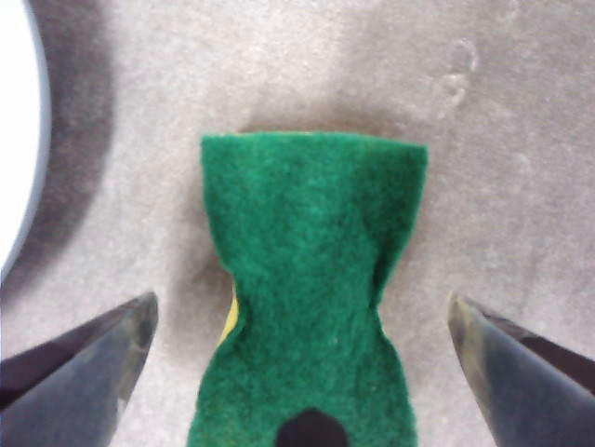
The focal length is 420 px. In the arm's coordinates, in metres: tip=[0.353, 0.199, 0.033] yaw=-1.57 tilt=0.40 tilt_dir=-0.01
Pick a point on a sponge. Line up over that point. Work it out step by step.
Sponge: at (310, 280)
Where the gripper would land: (304, 303)
Error right in the image ≈ 0.002 m
Error up in the image ≈ 0.008 m
Image right, in the arm's axes = (cos(yaw), sin(yaw)) = (cos(-1.57), sin(-1.57)) = (0.001, -1.000)
Image up, in the arm's axes = (-sin(yaw), cos(yaw)) = (1.000, 0.001)
Move = error right × image right + error up × image up = 0.002 × (0.001, -1.000) + 0.008 × (1.000, 0.001) = (0.008, -0.002) m
New position = tip + move = (0.353, 0.199) + (0.008, -0.002) = (0.361, 0.197) m
Length of the move = √(0.008² + (-0.002)²) = 0.008 m
Lined up already (within 0.02 m)? 0.008 < 0.02, so yes
